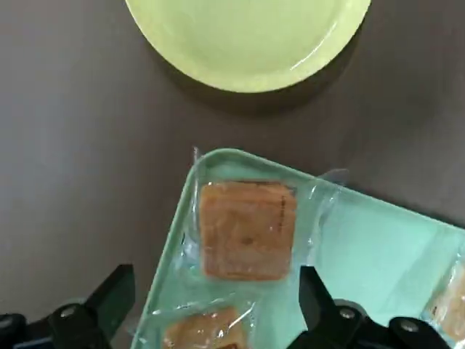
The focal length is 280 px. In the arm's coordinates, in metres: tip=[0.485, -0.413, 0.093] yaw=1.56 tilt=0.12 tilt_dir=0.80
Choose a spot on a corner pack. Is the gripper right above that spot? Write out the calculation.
Corner pack: pixel (246, 229)
Going straight down, the gripper lands at: (217, 230)
Offset right in the picture ≈ 0.022 m
Offset up in the picture ≈ 0.001 m
Picture right, in the arm's axes = (cos(yaw), sin(yaw)) = (cos(1.56), sin(1.56)) = (0.011, 1.000)
Picture up, in the arm's axes = (-sin(yaw), cos(yaw)) = (-1.000, 0.011)
Move = offset right × picture right + offset up × picture up = 0.022 × (0.011, 1.000) + 0.001 × (-1.000, 0.011) = (-0.001, 0.022) m
Target = tip + move = (0.485, -0.413) + (-0.001, 0.022) = (0.484, -0.391) m
Length of the move = √((-0.001)² + 0.022²) = 0.022 m
Lined up (within 0.02 m)? 0.022 ≥ 0.02, so no
